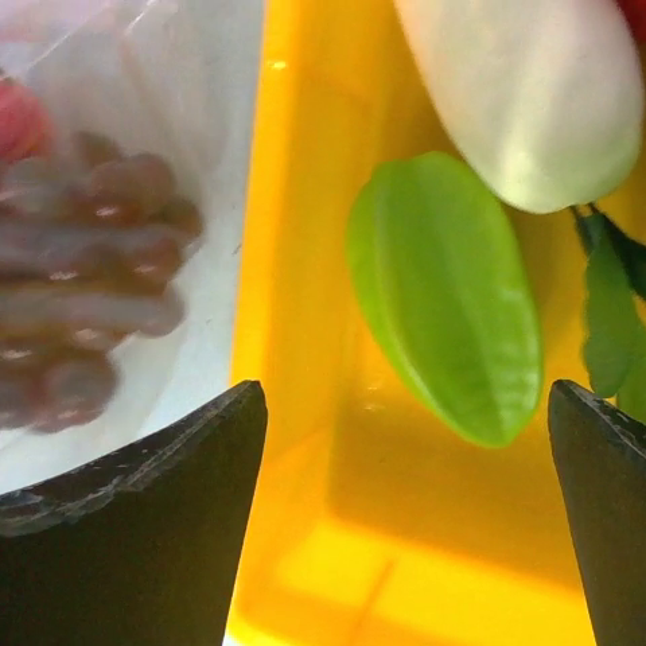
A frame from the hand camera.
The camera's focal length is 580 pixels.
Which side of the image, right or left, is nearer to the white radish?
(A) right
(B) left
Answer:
(A) right
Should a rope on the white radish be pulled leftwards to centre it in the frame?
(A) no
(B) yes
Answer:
(B) yes
